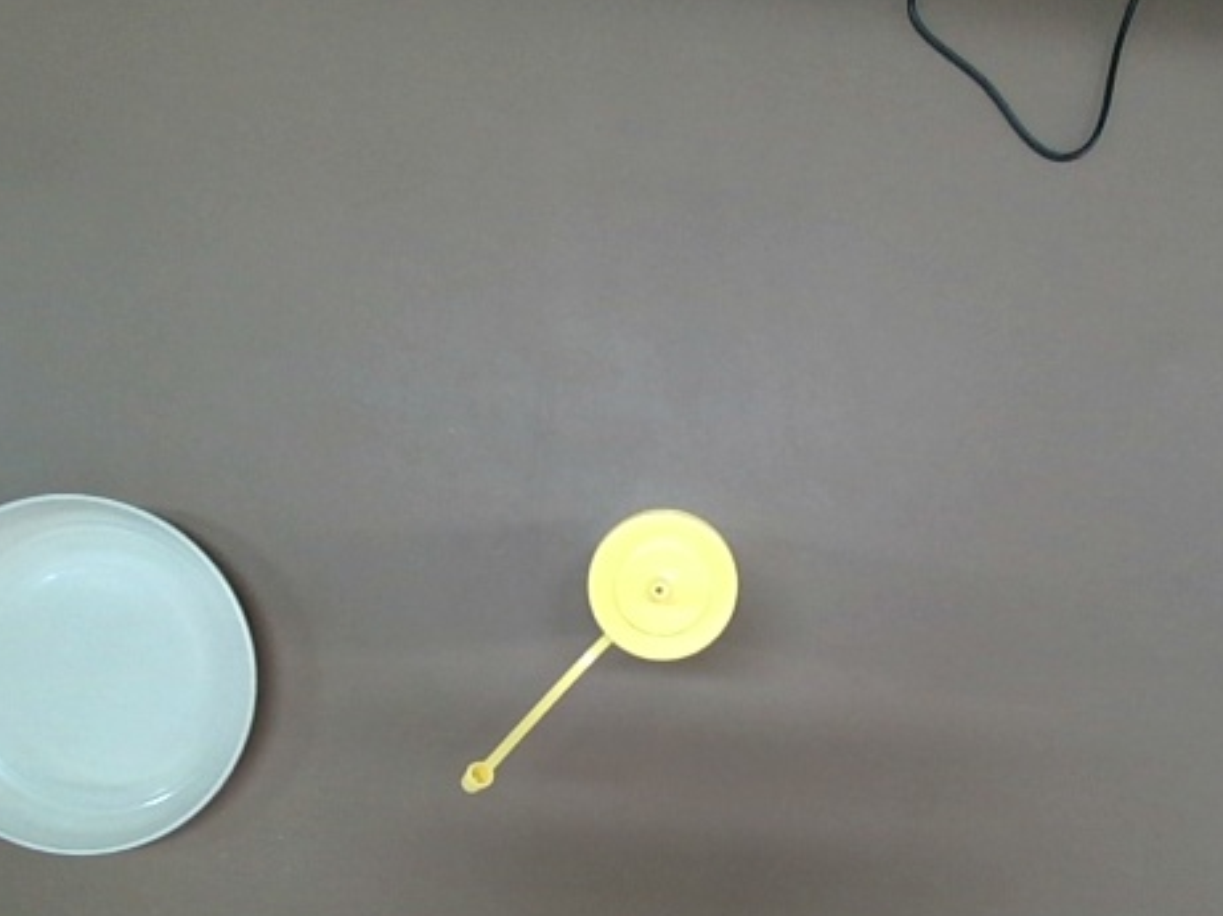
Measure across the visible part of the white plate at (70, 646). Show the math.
True size ~ 19.6 cm
Edges: (56, 850), (88, 498)
Size in the image = sqrt((88 - 56)**2 + (850 - 498)**2) = 353 px
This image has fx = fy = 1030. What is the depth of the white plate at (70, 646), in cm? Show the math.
Depth = focal length * true size / size in the image = 1030 * 19.6 / 353 = 57.2 cm
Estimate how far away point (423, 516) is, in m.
0.58
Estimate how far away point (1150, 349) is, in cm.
58.0
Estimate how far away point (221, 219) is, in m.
0.56
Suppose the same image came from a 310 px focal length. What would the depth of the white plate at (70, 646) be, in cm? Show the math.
Depth = focal length * true size / size in the image = 310 * 19.6 / 353 = 17.2 cm
